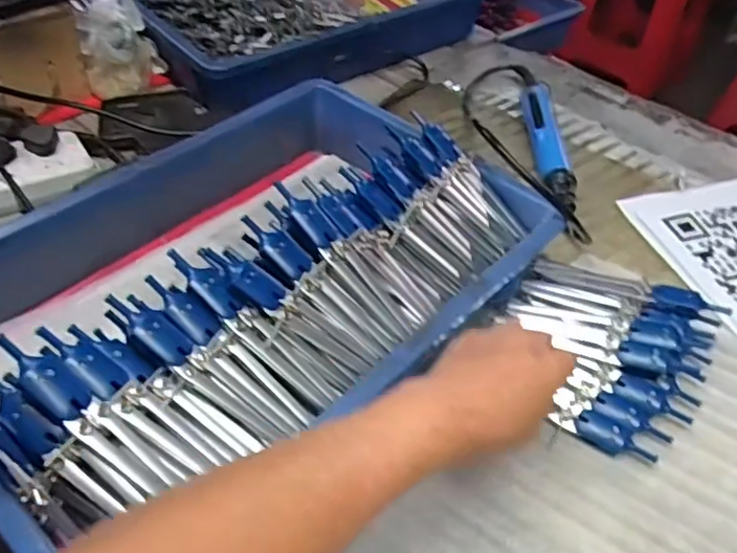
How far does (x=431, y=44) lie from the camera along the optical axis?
856 millimetres

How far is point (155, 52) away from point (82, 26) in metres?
0.083

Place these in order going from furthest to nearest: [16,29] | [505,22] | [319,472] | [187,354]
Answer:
1. [505,22]
2. [16,29]
3. [187,354]
4. [319,472]

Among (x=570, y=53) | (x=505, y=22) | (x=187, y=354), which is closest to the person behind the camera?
(x=187, y=354)

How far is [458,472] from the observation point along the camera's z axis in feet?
1.415

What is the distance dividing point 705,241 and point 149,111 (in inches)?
24.38

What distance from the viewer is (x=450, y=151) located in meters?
0.540

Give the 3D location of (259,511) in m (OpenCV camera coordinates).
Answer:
(-0.042, 0.090, 0.242)

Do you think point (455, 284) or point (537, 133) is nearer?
point (455, 284)

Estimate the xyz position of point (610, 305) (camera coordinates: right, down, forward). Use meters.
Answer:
(0.196, 0.023, 0.512)

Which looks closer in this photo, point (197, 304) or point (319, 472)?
point (319, 472)

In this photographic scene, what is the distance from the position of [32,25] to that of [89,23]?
6.5 cm

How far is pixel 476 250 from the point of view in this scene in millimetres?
508

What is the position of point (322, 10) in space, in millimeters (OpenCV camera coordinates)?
(-56, -328, 781)

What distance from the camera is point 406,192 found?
49.0cm

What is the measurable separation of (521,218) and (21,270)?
421 mm

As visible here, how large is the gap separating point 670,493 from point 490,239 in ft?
0.733

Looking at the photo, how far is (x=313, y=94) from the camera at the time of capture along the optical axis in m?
0.627

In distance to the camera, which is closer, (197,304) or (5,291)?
(197,304)

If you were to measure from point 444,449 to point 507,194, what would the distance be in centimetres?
29.7

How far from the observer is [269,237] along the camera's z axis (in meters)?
0.429

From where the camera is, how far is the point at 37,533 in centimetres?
31.1

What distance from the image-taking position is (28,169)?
0.581m
